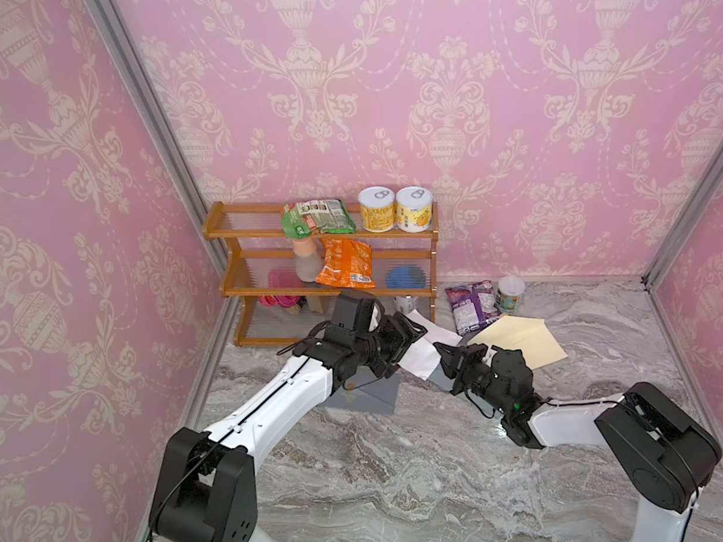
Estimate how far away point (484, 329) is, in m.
1.081
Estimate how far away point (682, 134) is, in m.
0.931
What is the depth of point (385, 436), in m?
0.939
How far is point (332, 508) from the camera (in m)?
0.845
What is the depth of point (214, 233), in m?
0.922
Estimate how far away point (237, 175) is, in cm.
101.7
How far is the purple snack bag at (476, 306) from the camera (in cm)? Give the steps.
Opposite edges: (453, 312), (498, 301)
Physical size ≈ 12.6 cm
Size in pixels = √((498 - 453)² + (312 - 301)²) = 46 px
Focal length ≈ 440 px
Depth = focal length × physical size / size in pixels = 440 × 12.6 / 46 = 120.5 cm
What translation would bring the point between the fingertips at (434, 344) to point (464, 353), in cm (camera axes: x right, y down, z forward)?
5.2, 1.1, -9.1
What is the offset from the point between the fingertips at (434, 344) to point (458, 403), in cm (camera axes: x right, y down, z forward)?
5.8, 13.8, 9.3
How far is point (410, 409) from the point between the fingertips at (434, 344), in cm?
17.9
